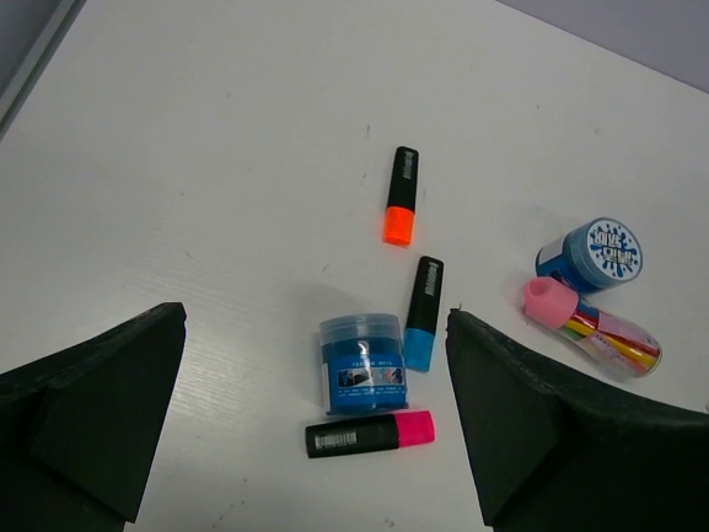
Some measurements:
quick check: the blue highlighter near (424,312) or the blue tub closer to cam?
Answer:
blue tub
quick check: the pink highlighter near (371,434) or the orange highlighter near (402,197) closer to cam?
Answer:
pink highlighter
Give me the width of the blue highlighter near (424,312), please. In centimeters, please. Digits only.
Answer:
3
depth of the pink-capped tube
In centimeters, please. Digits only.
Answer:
44
